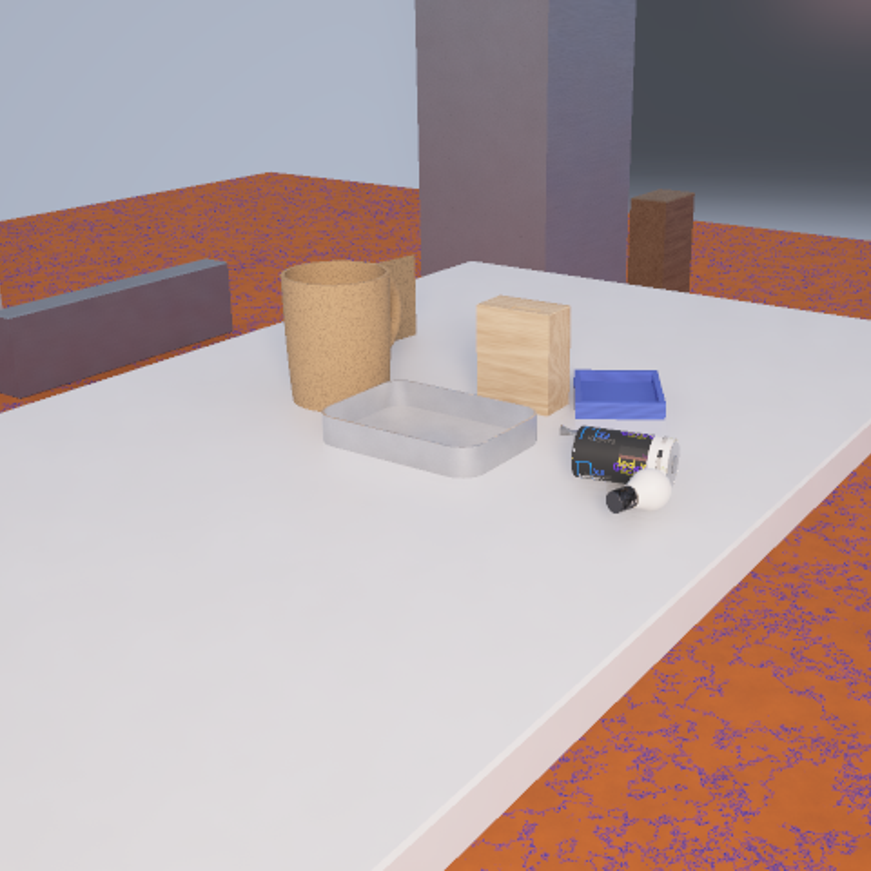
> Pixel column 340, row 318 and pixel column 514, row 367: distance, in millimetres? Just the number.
130
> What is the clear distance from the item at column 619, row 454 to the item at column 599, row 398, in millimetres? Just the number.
89
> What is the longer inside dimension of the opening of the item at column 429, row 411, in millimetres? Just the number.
128
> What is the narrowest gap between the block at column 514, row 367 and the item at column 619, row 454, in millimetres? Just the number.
97
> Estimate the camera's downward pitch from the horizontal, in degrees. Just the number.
21
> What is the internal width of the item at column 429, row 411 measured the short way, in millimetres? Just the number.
90
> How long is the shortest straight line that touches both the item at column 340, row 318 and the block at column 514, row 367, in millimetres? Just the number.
65
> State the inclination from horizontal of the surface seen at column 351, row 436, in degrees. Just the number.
90
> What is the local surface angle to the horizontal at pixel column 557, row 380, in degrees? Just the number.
90
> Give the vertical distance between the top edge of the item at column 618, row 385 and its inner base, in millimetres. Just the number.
8
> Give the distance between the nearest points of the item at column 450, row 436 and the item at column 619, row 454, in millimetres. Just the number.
48
